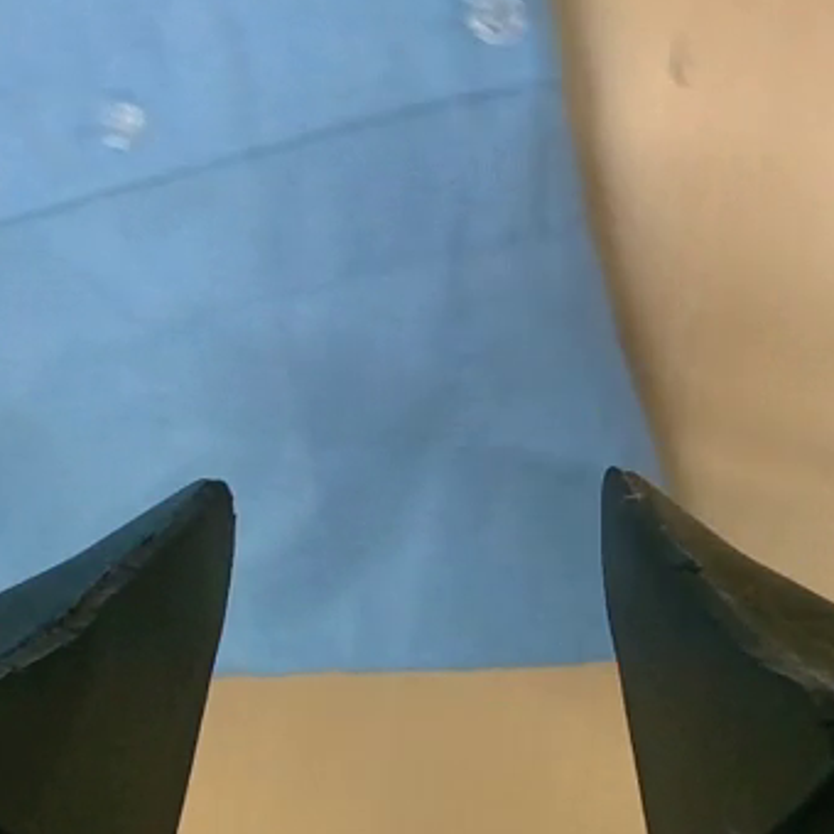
[request] If you want to line up with the blue cloth @ (158, 109), is it a left or a right move?
[reply] left
[request] Robot self-check: advance 0.09 metres in gripper direction; still short of the blue cloth @ (158, 109)?
[reply] yes
